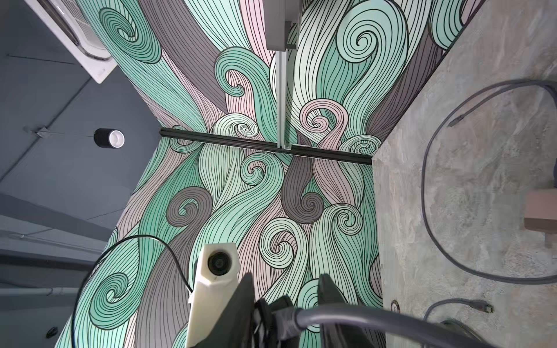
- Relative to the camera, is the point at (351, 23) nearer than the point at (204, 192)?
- yep
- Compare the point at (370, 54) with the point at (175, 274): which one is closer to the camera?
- the point at (370, 54)
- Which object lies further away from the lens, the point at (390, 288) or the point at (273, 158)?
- the point at (273, 158)
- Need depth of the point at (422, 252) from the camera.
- 433 mm
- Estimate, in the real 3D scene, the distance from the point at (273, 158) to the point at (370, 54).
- 493 mm
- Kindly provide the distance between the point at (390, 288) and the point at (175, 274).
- 657 mm
